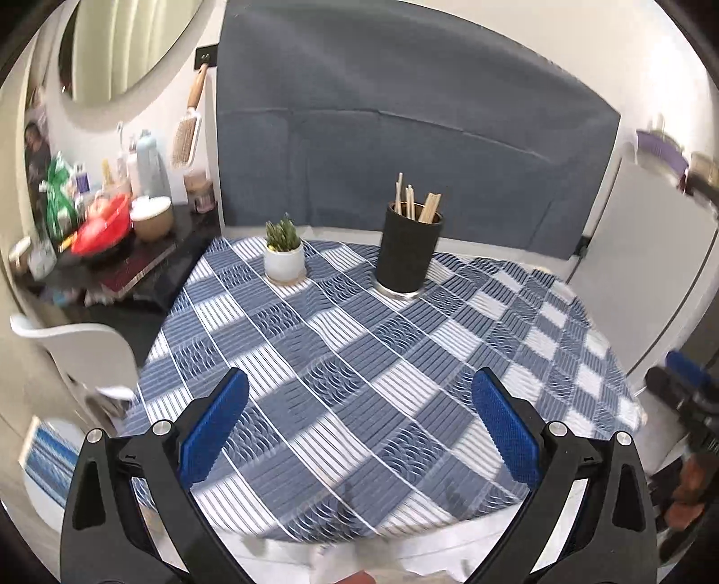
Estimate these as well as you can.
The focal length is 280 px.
Query: Can you tell how far the white pot at column 284, row 256 is from the camera? (Unit: inches) Format: JSON
Result: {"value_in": 18.3}
Query: Can you tell how far the black cylindrical holder at column 408, row 254 is from the camera? (Unit: inches) Format: JSON
Result: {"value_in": 18.6}
Query: Can you tell how far the blue-and-white checked cloth at column 360, row 342 is from the camera? (Unit: inches) Format: JSON
Result: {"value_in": 17.0}
Query: Can you tell how far the spot at column 453, row 500 is from the camera? (Unit: inches) Format: JSON
Result: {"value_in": 9.8}
Query: Can you tell how far the spot at column 158, row 388 is from the camera? (Unit: inches) Format: JSON
Result: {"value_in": 11.8}
Query: Can you tell how far the spot at column 243, row 453 is from the camera? (Unit: inches) Format: JSON
Result: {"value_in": 10.5}
